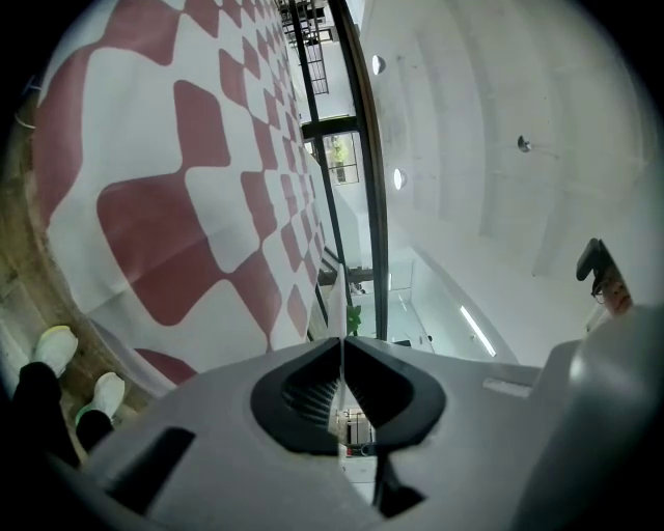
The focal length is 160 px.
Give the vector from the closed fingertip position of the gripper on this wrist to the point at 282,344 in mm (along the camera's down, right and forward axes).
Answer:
(79, -93, 123)

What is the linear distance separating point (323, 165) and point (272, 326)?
0.69 meters

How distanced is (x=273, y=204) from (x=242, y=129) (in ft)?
0.42

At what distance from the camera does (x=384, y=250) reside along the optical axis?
0.79 metres

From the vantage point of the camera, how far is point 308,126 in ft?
1.79

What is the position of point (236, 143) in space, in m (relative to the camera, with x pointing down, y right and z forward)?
(-0.151, -0.123, 0.148)

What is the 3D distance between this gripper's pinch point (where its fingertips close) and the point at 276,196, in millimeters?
263

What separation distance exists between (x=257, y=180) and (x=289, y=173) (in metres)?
0.16

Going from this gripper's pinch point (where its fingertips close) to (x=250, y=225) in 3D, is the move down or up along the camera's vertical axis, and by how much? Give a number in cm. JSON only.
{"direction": "up", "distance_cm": 10.3}

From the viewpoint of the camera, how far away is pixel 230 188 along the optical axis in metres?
0.15

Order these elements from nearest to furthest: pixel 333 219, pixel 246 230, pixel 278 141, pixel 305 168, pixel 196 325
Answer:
pixel 196 325 → pixel 246 230 → pixel 278 141 → pixel 305 168 → pixel 333 219

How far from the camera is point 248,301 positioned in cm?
16.8

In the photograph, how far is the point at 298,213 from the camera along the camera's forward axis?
38.1 cm

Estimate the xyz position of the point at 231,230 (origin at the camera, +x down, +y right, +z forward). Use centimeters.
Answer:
(-3.6, -11.1, 15.0)

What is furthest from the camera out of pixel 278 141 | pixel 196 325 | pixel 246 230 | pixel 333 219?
pixel 333 219

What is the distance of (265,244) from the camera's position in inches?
8.61

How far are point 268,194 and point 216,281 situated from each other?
0.563 feet

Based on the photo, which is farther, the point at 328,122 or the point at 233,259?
the point at 328,122

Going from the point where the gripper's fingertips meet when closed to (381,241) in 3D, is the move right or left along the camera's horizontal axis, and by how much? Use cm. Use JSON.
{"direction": "right", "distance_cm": 22.7}

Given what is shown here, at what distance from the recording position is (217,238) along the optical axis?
5.11 inches

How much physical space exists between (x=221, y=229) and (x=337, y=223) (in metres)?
0.67

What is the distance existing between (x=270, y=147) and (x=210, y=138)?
15.7cm

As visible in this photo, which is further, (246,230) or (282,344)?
(282,344)

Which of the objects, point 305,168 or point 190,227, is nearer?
point 190,227

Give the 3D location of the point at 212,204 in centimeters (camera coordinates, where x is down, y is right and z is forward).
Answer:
(-5.7, -11.7, 12.2)

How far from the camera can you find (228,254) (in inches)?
5.68

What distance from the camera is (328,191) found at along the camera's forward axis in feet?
2.29
